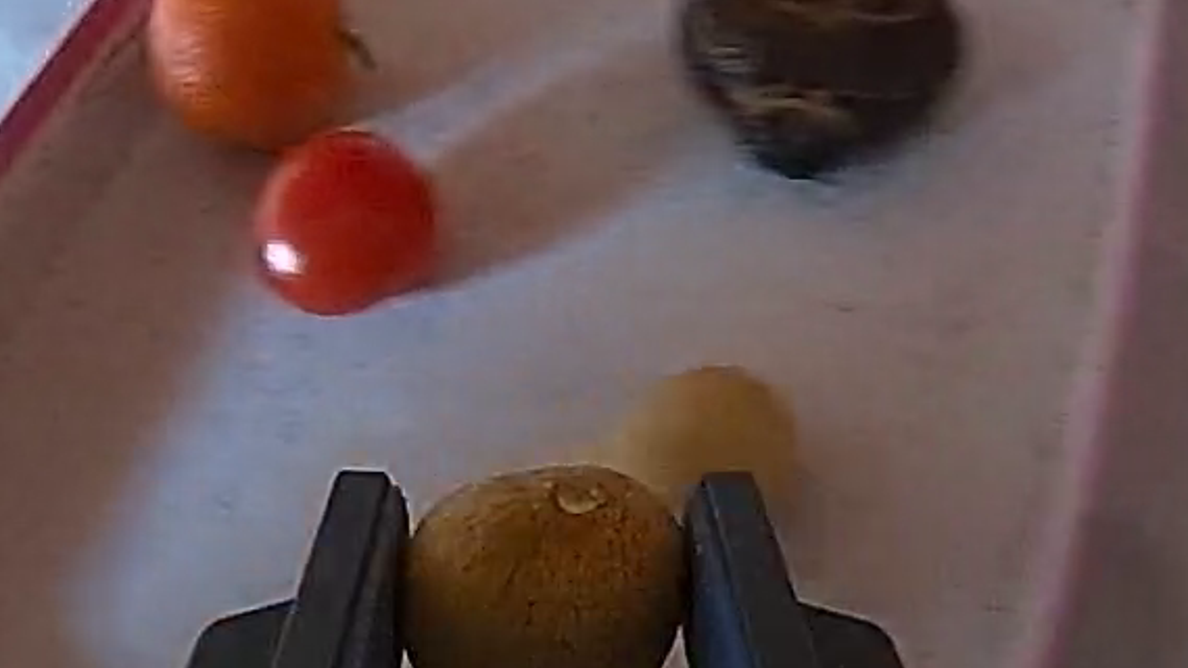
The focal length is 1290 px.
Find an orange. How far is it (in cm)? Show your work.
Position in the image: (249, 24)
Edge pixels: (149, 18), (351, 59)
Size in pixels = sqrt((351 - 149)^2 + (59 - 18)^2) = 206 px
Real size ≈ 3.8 cm
Distance from the camera = focal length * real size / size in pixels = 1290 * 3.8 / 206 = 23.8 cm
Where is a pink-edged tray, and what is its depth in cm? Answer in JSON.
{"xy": [74, 439], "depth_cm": 20.8}
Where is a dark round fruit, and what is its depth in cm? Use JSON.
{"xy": [817, 34], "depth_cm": 19.8}
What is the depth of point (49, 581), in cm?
19.2
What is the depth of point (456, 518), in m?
0.111
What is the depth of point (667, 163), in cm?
21.9
